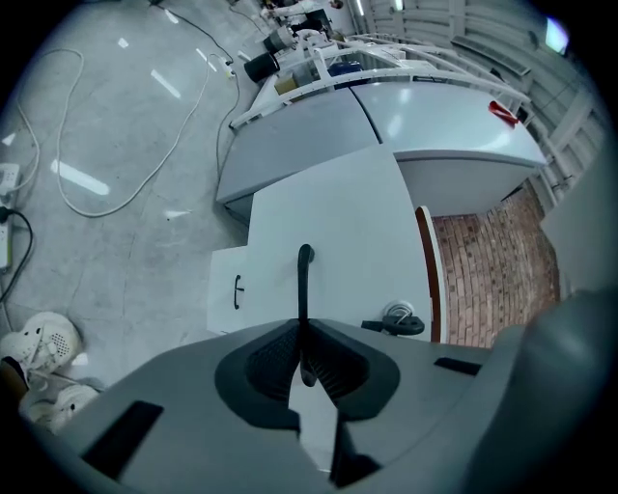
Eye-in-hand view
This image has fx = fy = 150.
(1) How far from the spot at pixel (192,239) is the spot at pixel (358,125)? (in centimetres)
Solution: Roughly 73.4 centimetres
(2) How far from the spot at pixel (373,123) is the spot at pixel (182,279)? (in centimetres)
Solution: Roughly 85.2 centimetres
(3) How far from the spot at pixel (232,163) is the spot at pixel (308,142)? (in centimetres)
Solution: Roughly 38.4 centimetres
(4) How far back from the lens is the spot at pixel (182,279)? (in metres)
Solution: Roughly 0.431 metres
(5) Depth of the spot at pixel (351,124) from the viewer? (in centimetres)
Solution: Roughly 39.9 centimetres
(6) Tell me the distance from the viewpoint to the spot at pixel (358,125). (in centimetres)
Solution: Roughly 38.9 centimetres
